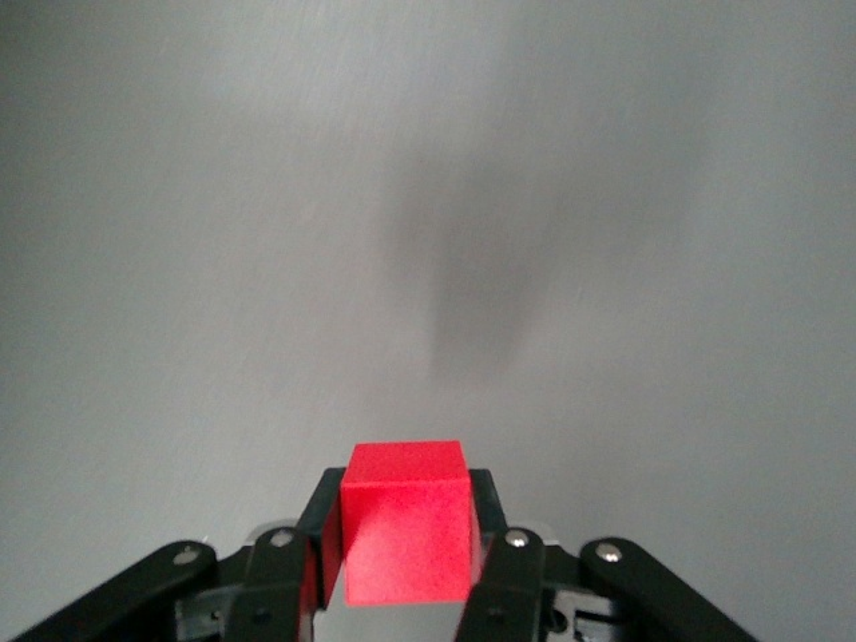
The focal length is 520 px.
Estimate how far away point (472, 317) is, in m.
0.25
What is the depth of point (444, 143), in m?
0.24
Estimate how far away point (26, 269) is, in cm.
23.3
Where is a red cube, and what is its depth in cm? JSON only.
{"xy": [404, 522], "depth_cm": 14.1}
